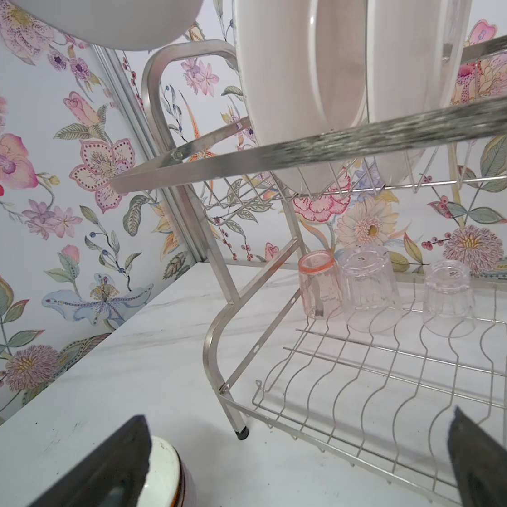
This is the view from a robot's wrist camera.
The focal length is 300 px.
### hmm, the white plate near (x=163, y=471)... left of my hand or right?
left

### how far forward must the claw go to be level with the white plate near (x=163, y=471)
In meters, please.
0.126 m

